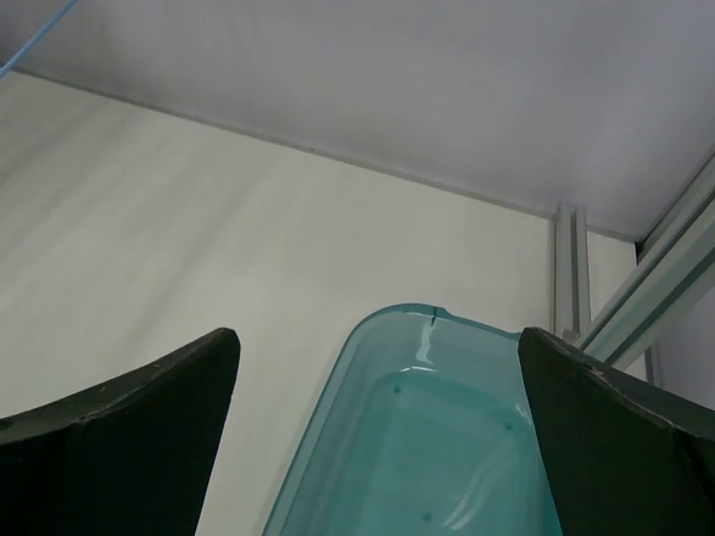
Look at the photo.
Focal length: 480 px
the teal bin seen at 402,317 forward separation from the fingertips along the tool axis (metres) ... 0.206
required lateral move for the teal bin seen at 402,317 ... right
